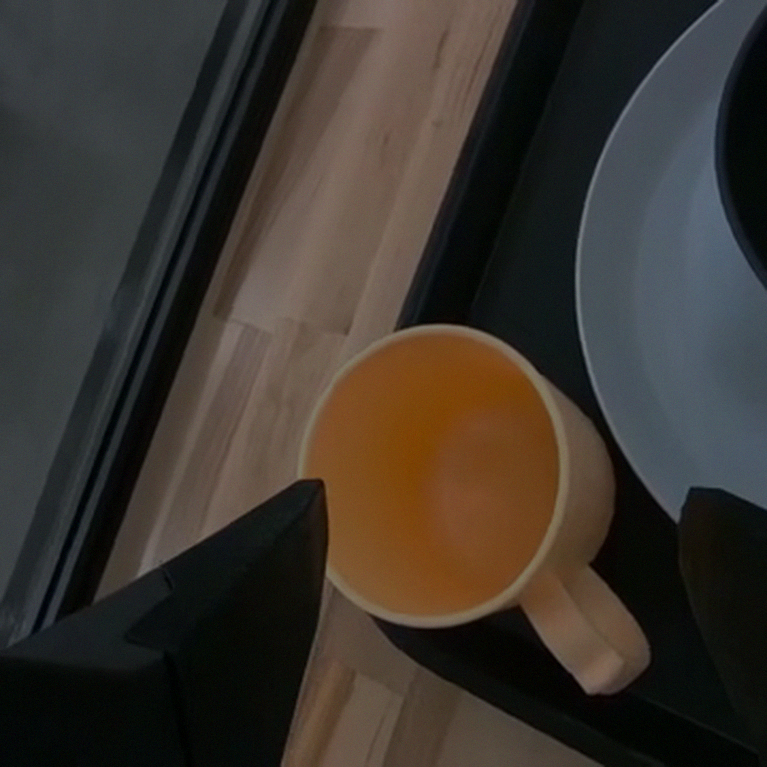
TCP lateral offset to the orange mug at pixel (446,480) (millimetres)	9 left
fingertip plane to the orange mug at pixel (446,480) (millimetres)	148
